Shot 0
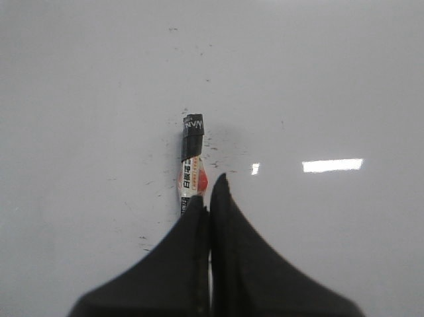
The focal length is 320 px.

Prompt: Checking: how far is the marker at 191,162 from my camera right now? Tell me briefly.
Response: Its depth is about 30.7 cm.

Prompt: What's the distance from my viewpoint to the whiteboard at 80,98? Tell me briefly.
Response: The camera is 35.1 cm from the whiteboard at 80,98.

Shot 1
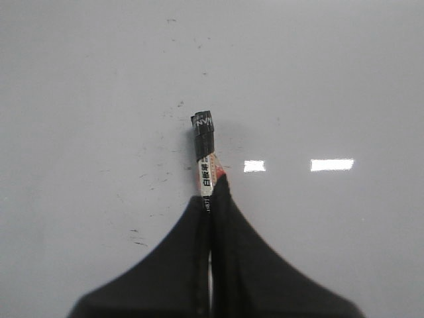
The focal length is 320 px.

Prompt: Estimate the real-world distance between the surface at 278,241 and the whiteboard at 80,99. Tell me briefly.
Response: About 24.9 cm.

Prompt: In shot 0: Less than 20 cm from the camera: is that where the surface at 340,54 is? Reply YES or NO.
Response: NO.

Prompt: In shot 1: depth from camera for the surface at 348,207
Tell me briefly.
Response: Somewhere near 32.2 cm.

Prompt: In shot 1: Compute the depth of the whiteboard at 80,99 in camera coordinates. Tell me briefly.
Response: It's about 34.3 cm away.

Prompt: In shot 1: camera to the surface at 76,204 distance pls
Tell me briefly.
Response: That's 32.8 cm.

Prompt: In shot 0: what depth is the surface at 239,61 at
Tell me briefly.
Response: Around 34.8 cm.

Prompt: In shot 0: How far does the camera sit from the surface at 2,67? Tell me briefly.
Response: Estimated at 36.3 cm.

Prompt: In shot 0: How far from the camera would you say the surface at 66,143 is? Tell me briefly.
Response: Its depth is about 34.4 cm.

